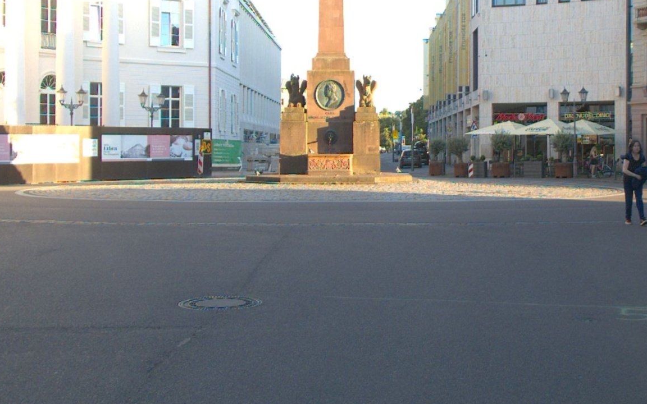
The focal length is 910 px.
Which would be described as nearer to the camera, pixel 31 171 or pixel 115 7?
pixel 31 171

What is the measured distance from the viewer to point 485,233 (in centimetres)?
1576

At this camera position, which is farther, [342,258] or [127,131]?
[127,131]

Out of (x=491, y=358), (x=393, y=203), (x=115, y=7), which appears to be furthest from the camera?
(x=115, y=7)

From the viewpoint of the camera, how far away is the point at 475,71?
206 feet

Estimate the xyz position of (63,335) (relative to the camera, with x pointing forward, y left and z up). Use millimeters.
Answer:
(7387, 2042, -994)

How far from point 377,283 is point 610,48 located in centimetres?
4836

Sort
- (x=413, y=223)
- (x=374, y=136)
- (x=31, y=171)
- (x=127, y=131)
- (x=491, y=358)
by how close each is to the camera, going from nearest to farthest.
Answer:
(x=491, y=358) < (x=413, y=223) < (x=374, y=136) < (x=31, y=171) < (x=127, y=131)

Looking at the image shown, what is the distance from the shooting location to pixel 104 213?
66.8 feet

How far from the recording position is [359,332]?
7258 mm

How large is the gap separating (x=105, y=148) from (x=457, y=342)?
1597 inches

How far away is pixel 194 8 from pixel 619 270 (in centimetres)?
5043

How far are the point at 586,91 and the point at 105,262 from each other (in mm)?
47894

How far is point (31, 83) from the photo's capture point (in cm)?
5151

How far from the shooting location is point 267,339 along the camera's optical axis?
7.09 meters

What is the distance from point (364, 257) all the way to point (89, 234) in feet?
18.3

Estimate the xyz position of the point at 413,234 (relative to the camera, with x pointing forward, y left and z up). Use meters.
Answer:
(15.54, -1.54, -0.54)

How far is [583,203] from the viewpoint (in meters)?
23.3

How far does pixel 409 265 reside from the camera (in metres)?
11.7

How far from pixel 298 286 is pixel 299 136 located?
23024 mm

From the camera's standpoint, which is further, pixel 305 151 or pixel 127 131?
pixel 127 131

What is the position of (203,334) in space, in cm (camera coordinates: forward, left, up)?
(722, 93, -98)

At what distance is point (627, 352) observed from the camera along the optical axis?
6590 millimetres
